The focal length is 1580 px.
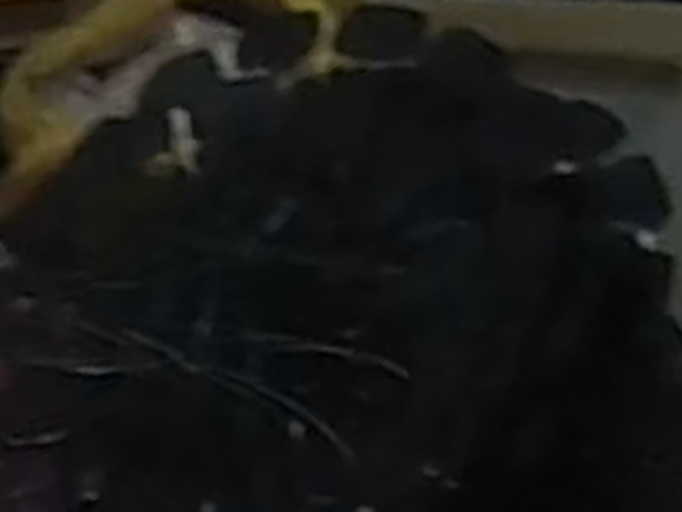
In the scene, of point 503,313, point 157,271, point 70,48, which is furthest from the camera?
point 70,48

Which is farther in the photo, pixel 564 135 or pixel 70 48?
pixel 70 48

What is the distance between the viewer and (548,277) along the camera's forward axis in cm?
81.2

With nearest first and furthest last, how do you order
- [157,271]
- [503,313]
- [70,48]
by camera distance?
[503,313]
[157,271]
[70,48]

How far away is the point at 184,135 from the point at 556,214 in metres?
0.227

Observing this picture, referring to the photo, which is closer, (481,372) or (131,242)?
(481,372)

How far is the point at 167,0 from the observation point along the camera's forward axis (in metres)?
1.199

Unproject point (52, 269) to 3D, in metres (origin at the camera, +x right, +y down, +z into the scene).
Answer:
(-0.175, 0.008, 0.949)

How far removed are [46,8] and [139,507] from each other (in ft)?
1.463

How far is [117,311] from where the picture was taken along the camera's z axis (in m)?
0.905

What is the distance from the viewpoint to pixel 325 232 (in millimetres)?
868

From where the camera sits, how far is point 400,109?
0.869m

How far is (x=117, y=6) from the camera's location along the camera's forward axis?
3.841 ft

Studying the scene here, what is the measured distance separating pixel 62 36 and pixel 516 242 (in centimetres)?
46.9

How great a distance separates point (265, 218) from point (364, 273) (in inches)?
2.80

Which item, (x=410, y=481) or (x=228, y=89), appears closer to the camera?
(x=410, y=481)

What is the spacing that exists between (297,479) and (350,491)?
3.1 centimetres

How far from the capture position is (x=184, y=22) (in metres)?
1.209

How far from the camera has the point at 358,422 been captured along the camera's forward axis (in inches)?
32.81

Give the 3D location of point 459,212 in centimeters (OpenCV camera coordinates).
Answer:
(6.1, -2.2, 82.2)

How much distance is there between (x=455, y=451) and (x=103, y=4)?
0.503 meters

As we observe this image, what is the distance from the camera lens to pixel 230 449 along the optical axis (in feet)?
2.734

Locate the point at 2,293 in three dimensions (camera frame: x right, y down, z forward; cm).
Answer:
(-20.8, 2.3, 96.1)
